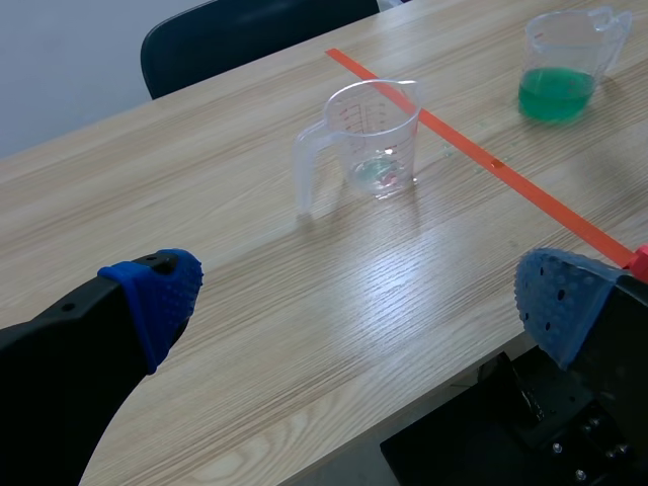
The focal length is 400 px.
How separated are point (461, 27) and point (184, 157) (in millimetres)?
477

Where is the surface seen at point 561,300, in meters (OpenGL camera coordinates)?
(0.054, -0.011, -0.092)

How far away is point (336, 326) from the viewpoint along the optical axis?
1.073ft

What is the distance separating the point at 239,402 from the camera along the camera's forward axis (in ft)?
0.98

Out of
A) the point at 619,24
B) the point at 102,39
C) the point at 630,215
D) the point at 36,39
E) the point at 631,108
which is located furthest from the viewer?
the point at 102,39

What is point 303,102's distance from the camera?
55.6 cm

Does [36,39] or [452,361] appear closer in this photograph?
[452,361]

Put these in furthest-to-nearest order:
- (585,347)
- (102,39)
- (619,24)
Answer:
(102,39) > (619,24) > (585,347)

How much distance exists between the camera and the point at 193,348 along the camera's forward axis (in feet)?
1.09

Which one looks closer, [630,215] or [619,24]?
[630,215]

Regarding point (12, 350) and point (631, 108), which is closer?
point (12, 350)

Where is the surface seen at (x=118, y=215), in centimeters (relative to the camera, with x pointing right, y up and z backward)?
(-24.2, 4.1, -46.0)

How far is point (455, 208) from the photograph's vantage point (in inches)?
15.35

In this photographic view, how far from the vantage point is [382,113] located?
41.4 centimetres

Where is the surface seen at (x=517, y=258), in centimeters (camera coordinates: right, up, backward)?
(16.4, -0.7, -34.2)

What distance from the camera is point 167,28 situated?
0.64 m

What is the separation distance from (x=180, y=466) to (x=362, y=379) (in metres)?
0.14

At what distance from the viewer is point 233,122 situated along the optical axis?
1.809ft

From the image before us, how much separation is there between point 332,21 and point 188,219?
500mm

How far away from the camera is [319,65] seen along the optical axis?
62.1cm

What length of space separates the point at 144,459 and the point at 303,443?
116 mm

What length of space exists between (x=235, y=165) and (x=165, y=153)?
0.373 feet

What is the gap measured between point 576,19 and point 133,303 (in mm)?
538
